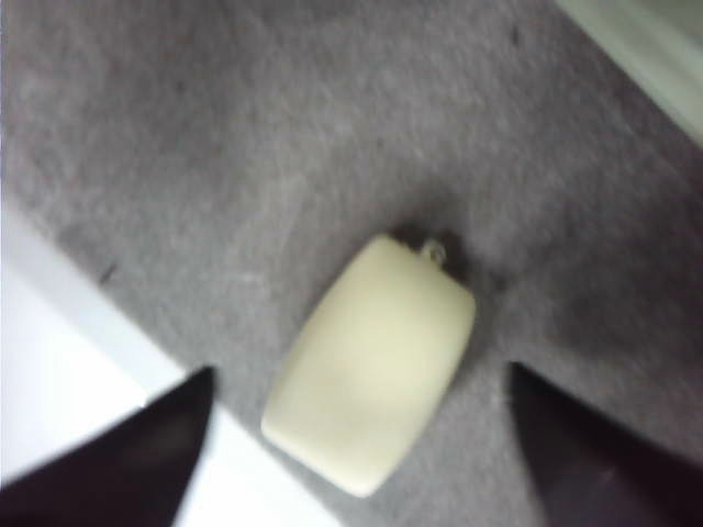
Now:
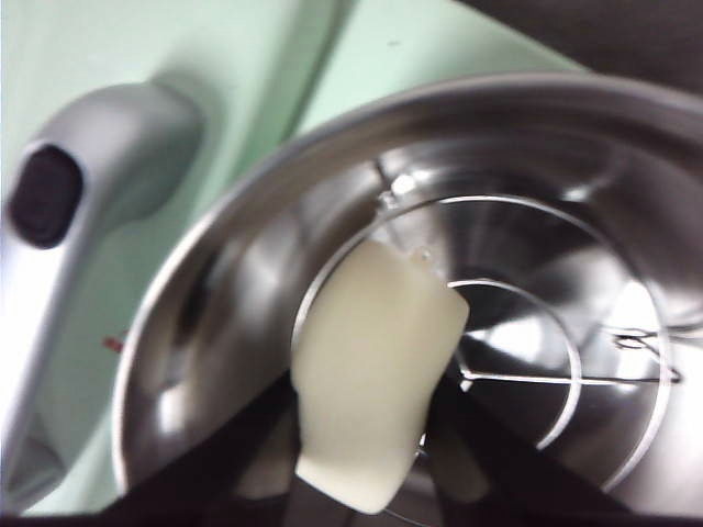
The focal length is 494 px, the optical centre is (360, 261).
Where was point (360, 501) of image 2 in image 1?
moved
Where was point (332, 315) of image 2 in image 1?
moved
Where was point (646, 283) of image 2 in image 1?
out of view
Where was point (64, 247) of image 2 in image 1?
out of view
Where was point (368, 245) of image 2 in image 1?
moved
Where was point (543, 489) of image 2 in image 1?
on the gripper
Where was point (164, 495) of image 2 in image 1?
on the gripper
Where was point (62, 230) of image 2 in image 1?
out of view
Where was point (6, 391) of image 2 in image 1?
out of view
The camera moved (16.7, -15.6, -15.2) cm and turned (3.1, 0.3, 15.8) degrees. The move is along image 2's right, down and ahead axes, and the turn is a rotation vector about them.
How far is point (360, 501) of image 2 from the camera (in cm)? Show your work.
Match in image 1: it moved, so can't triangulate
Estimated depth: about 10.6 cm
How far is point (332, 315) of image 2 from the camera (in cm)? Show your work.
Match in image 1: it moved, so can't triangulate
Estimated depth: about 10.1 cm
